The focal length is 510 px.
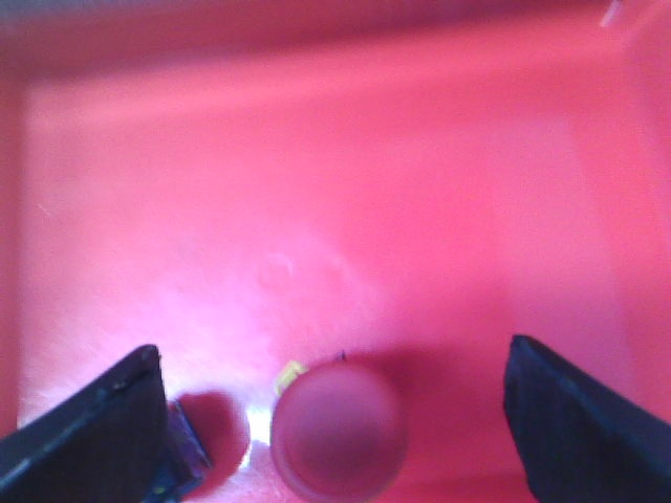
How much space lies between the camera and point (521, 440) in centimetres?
10.8

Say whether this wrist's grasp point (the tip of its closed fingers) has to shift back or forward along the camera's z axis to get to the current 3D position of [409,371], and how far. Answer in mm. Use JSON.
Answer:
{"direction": "forward", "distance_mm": 100}

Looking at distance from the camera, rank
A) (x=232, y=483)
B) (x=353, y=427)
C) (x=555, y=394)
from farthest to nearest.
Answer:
(x=232, y=483)
(x=353, y=427)
(x=555, y=394)

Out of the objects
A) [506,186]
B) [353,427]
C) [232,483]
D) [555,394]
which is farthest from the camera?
[506,186]

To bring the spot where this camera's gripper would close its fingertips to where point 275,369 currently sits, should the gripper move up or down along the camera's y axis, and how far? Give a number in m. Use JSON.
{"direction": "down", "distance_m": 0.023}

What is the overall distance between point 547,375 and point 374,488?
2.73 inches

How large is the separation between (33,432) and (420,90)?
212mm

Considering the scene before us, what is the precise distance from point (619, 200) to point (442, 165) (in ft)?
0.256

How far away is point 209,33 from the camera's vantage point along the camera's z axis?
23.0 cm

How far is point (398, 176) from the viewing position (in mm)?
237

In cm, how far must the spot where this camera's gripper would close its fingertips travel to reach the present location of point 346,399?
3.5

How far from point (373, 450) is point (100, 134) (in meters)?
0.193

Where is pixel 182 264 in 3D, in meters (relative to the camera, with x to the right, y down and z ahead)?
(-0.067, 0.011, 0.232)

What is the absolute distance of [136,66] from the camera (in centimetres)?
24.6

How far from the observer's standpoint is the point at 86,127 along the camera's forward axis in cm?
24.8

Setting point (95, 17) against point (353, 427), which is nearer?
point (353, 427)

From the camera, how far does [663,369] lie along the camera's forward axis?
21.2 centimetres

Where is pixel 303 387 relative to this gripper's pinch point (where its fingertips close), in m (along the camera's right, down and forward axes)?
(-0.011, 0.012, 0.036)

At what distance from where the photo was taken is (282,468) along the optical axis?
14.6cm

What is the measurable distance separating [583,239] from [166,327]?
0.186 meters

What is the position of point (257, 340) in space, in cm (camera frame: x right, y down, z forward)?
(-3.2, 4.3, 22.2)

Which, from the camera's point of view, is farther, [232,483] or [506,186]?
[506,186]

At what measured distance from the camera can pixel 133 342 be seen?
0.224 meters

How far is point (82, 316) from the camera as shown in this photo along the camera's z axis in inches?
9.00

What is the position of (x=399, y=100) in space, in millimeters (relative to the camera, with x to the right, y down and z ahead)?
(32, -66, 245)

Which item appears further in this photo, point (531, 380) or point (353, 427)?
point (353, 427)

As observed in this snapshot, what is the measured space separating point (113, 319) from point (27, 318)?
0.125 ft
